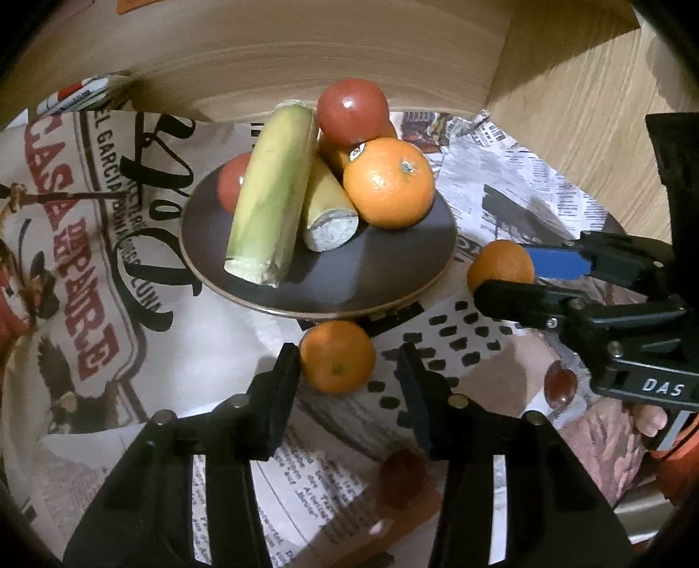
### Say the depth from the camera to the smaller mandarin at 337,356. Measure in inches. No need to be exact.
Close to 4 in.

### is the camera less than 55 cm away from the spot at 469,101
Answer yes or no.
Yes

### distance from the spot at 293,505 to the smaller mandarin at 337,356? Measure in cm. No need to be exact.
roughly 7 cm

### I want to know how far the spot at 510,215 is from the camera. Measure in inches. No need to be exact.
Estimated at 9 in.

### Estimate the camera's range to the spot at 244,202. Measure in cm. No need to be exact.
12 cm.

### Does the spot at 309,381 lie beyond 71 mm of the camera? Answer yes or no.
Yes

